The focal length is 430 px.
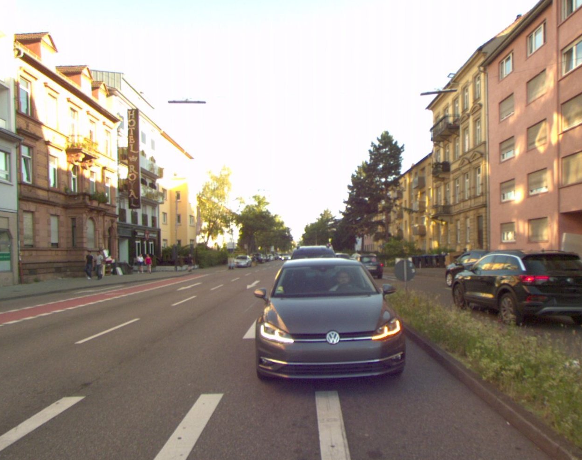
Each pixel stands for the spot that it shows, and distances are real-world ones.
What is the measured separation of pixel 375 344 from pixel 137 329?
7.22m

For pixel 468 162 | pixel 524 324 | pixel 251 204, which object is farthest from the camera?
pixel 251 204

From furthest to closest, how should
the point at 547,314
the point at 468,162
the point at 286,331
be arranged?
the point at 468,162, the point at 547,314, the point at 286,331

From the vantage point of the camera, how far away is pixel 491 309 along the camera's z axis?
360 inches

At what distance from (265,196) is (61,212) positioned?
32.9 metres

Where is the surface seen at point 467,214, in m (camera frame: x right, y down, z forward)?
(14.91, -1.26, 35.72)

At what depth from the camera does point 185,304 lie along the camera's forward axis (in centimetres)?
1477

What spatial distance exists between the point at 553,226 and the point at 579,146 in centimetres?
479

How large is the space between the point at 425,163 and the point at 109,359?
4645 centimetres

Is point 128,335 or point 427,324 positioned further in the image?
point 128,335

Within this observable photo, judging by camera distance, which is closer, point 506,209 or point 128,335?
point 128,335

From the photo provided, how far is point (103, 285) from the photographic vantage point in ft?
82.0

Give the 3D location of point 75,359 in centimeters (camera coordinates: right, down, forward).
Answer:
(-363, 220, 717)

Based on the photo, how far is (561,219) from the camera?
73.8ft

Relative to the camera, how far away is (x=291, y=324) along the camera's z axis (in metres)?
4.83

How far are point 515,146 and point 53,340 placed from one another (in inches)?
1133

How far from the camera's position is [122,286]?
2525 cm

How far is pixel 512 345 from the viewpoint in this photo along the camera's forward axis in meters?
5.49

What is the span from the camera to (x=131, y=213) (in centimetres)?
4003

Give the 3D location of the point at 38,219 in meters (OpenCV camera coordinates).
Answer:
(-14.97, -0.50, 25.91)

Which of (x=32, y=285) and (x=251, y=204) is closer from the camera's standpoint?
(x=32, y=285)

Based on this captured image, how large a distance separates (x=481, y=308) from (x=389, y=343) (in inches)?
232

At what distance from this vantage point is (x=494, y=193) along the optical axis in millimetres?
31218
